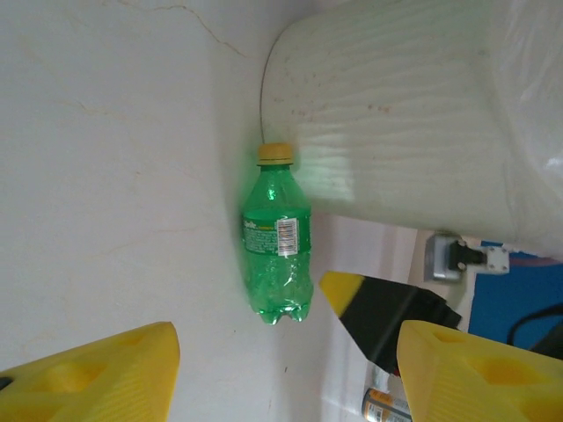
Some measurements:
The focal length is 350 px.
> Quick question, how long is the green bottle?
Approximately 16 cm.
> Give me the depth of the yellow cap.
Approximately 29 cm.
> 10 cm of clearance, enough for the green bottle?
Yes.
> please estimate depth for the green bottle
Approximately 29 cm.
